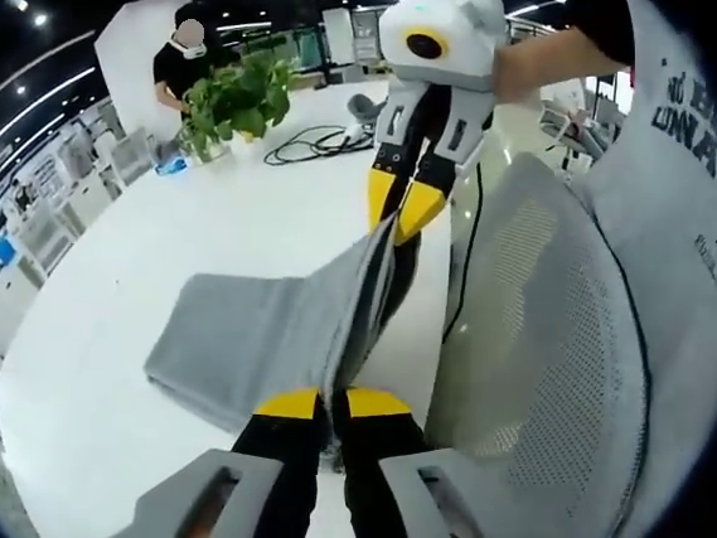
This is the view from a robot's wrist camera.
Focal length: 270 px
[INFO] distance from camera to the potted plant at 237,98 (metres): 0.53
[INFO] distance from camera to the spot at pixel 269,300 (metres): 0.33
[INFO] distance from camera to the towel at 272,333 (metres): 0.30
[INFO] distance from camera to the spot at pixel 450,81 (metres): 0.15
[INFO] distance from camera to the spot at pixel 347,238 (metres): 0.40
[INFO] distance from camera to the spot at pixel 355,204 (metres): 0.46
